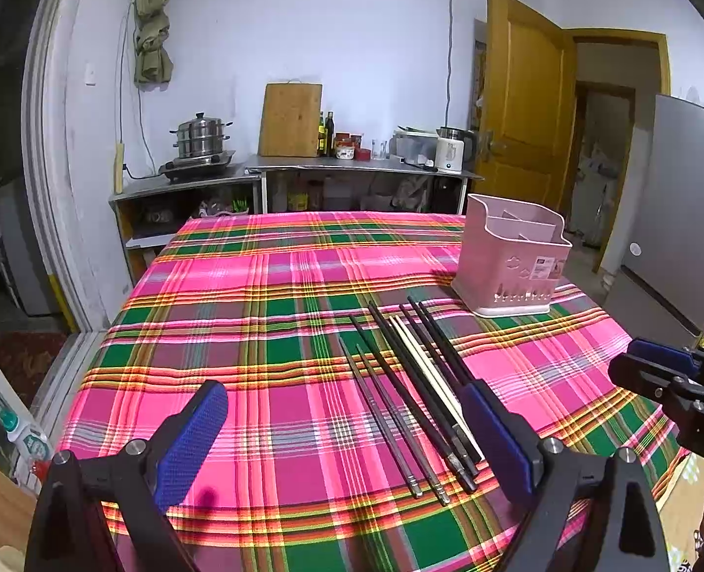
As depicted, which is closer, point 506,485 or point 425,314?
point 506,485

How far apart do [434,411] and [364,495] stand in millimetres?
99

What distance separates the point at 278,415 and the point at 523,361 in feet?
0.87

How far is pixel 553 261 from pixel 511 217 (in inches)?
3.46

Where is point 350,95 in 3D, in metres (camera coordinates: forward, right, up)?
(1.509, -0.007, 1.110)

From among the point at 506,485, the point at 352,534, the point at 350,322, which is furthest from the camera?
the point at 350,322

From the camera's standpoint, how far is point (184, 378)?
250 mm

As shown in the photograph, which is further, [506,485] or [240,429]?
[240,429]

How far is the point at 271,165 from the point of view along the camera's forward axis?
1262mm

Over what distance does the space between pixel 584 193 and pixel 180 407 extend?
4.26 metres

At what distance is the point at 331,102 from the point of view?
1507mm

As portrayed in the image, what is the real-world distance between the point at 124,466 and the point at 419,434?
0.22 m

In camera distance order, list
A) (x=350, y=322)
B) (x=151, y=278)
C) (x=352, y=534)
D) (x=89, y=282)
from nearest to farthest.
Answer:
(x=352, y=534) < (x=350, y=322) < (x=151, y=278) < (x=89, y=282)

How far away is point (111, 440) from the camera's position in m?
0.17

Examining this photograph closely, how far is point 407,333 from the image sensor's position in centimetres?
33.0

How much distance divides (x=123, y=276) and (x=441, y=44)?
7.463ft

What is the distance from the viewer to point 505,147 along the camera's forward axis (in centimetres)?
147.3

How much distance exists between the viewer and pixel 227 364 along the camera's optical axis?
27.4 centimetres

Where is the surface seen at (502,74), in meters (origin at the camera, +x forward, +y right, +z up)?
(1.238, 0.851, 1.204)

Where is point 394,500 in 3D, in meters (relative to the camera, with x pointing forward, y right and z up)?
(0.172, 0.031, -0.150)

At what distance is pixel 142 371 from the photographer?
0.24 metres

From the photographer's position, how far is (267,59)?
1.30m

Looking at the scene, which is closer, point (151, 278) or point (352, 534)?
point (352, 534)
